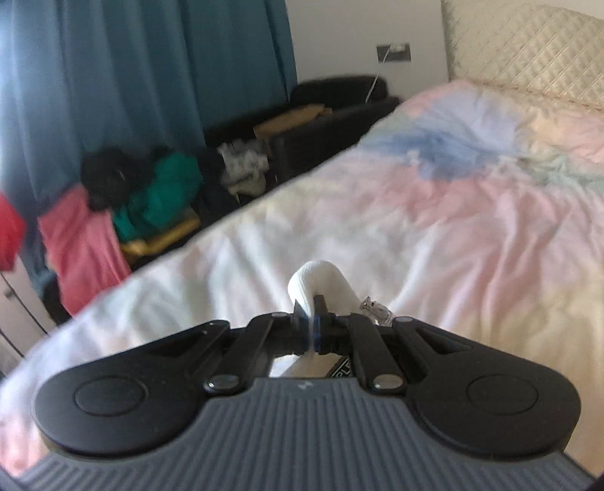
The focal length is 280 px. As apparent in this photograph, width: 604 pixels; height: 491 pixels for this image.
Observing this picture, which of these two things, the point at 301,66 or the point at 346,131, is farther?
the point at 301,66

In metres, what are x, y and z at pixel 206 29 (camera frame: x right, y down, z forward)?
(-0.523, -1.082, 1.101)

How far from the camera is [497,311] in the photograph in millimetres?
209

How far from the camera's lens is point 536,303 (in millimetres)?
202

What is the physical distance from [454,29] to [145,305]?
1218mm

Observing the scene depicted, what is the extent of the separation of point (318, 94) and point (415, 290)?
4.682ft

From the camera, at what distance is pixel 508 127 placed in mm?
479

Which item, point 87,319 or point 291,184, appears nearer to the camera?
point 87,319

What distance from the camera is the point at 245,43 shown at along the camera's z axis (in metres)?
1.29

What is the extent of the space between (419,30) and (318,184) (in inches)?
41.47

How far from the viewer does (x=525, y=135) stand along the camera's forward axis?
455 millimetres

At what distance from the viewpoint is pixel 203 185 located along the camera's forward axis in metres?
0.86

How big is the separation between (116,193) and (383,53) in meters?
1.30

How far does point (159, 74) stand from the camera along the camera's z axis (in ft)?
3.39

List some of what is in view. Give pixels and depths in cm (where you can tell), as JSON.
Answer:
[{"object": "black box", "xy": [336, 115], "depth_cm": 89.5}, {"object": "garment", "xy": [321, 281]}, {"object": "pastel bed cover", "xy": [433, 227], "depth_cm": 32.0}, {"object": "quilted headboard", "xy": [528, 49]}, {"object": "small clear plastic tag", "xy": [376, 304]}]

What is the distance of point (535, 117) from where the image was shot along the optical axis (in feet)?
1.44

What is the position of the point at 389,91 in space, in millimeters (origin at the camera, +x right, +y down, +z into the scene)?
(400, -719, 1219)

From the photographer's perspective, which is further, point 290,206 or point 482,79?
point 482,79
